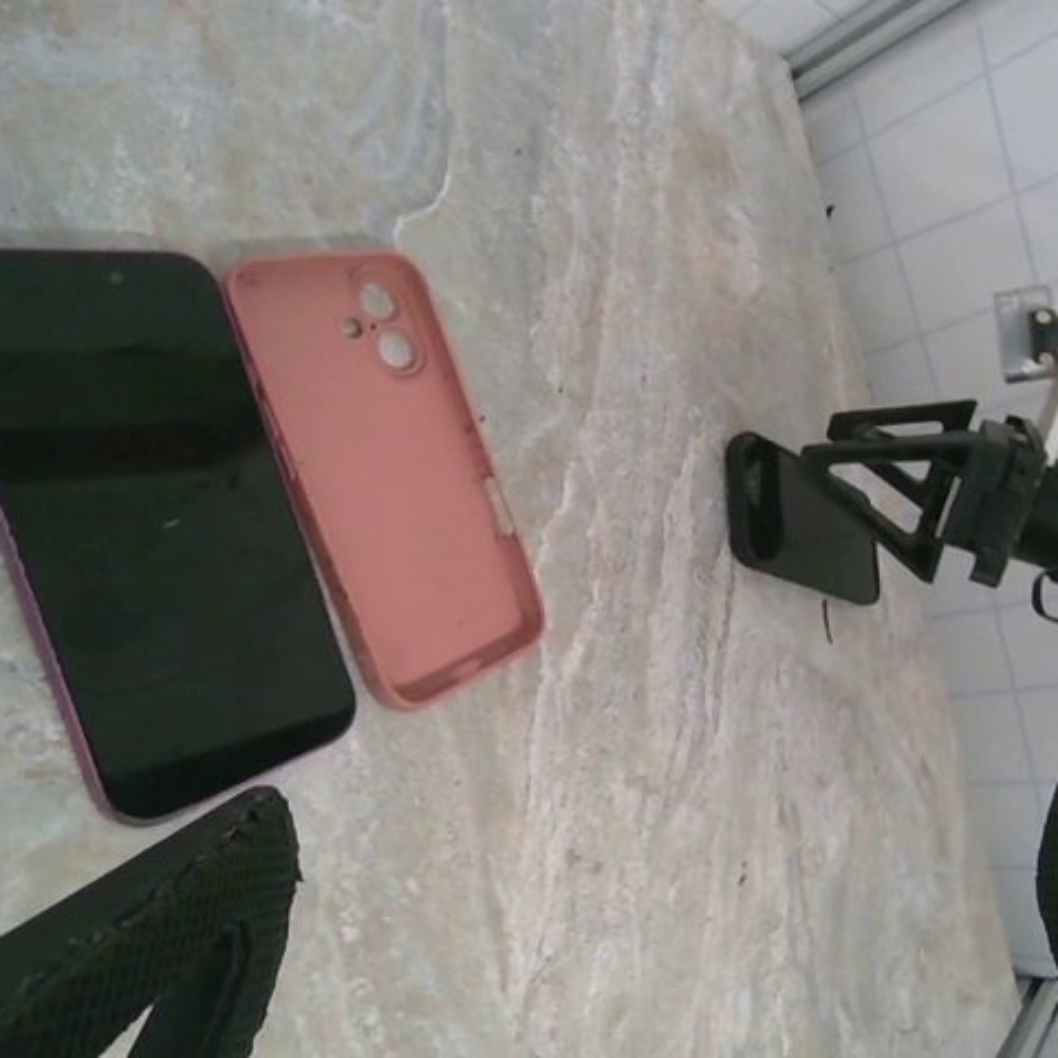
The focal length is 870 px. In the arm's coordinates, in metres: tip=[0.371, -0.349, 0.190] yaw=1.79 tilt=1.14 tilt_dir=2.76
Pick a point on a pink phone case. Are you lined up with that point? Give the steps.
Pink phone case: at (382, 450)
Where the gripper would land if lowered vertically: (78, 848)
Gap right in the picture ≈ 0.064 m
Gap up in the picture ≈ 0.128 m
Picture right, in the arm's axes = (cos(yaw), sin(yaw)) = (cos(1.79), sin(1.79)) = (-0.217, 0.976)
Picture up, in the arm's axes = (-sin(yaw), cos(yaw)) = (-0.976, -0.217)
Move = gap right * picture right + gap up * picture up = 0.064 * (-0.217, 0.976) + 0.128 * (-0.976, -0.217) = (-0.139, 0.035) m
Target = tip + move = (0.371, -0.349) + (-0.139, 0.035) = (0.232, -0.314) m
Length of the move = sqrt((-0.139)^2 + 0.035^2) = 0.143 m
Lined up (within 0.02 m)? 0.143 >= 0.02, so no
